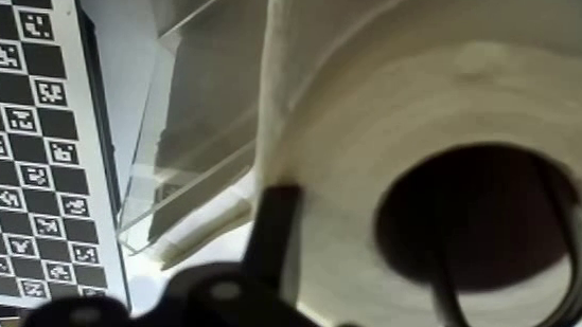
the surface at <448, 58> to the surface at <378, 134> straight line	2.0 cm.
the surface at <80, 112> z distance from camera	41.4 cm.
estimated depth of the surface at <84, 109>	41.3 cm.
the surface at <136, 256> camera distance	36.5 cm.
